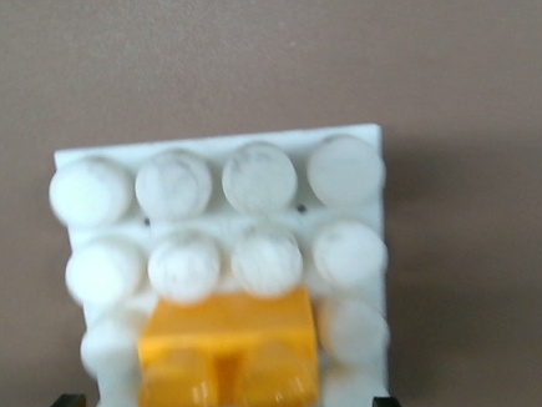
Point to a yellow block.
<223, 350>
